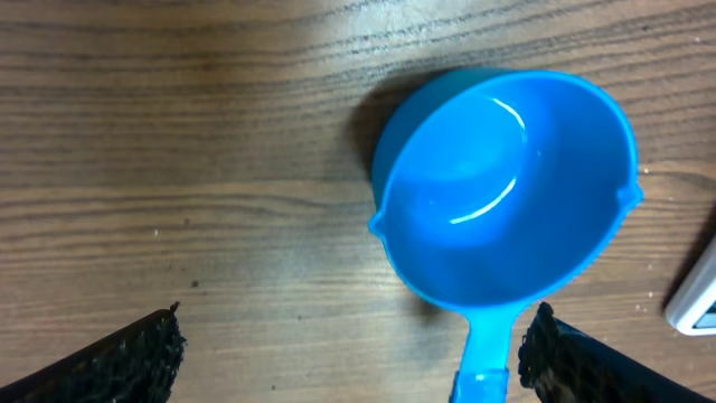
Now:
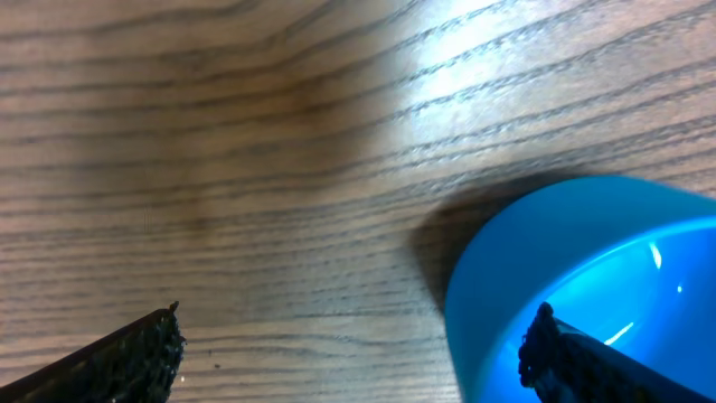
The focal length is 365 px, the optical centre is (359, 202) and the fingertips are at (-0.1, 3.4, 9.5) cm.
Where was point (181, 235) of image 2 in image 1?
[160, 100]
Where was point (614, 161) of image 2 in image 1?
[503, 63]
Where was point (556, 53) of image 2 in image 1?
out of view
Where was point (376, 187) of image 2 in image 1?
[324, 69]
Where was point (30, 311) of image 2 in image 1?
[14, 164]
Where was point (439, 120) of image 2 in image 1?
[375, 16]
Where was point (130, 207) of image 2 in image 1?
[114, 71]
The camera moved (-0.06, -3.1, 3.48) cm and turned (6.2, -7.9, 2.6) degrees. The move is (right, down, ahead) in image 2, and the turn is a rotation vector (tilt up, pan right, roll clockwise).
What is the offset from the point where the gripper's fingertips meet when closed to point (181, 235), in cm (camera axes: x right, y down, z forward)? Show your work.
In image 1: (160, 100)
Lens distortion: small
Corrected for the turn = (160, 100) rotated by (-6.2, 7.9, -2.6) degrees = (221, 154)
Disparity in y = 154 - 235 = -81 px
Pixels from centre = 154 - 202 = -48 px
Depth = (focal length · move down - pixels from centre · move ahead) / disparity = (365 · (-3.1) - (-48) · 3.48) / (-81) = (-1131.5 - (-167.04)) / (-81) = -964.46 / (-81) = 11.9 cm
Right of the camera = (x - centre x) · depth / focal length = (181 - 359) · 11.9 / 365 = -5.8 cm
Down from the camera = (y - centre y) · depth / focal length = (235 - 202) · 11.9 / 365 = 1.1 cm
From the fingertips = (right, down, depth) - fingertips = (-5.8, 1.1, 11.9) - (-0.1, 3.4, 9.5) = (-5.7, -2.3, 2.4) cm
Is that point where the fingertips would close? no
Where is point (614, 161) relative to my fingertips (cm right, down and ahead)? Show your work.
In image 1: (503, 63)
Lens distortion: small
Corrected for the turn = (503, 63) rotated by (-6.2, 7.9, -2.6) degrees = (552, 92)
Disparity in y = 92 - 161 = -69 px
Pixels from centre = 92 - 202 = -110 px
Depth = (focal length · move down - pixels from centre · move ahead) / disparity = (365 · (-3.1) - (-110) · 3.48) / (-69) = (-1131.5 - (-382.8)) / (-69) = -748.7 / (-69) = 10.9 cm
Right of the camera ≈ 7.8 cm
Down from the camera ≈ -1.2 cm
From the fingertips = (right, down, depth) - fingertips = (7.8, -1.2, 10.9) - (-0.1, 3.4, 9.5) = (7.9, -4.6, 1.4) cm
Is that point where the fingertips would close? no
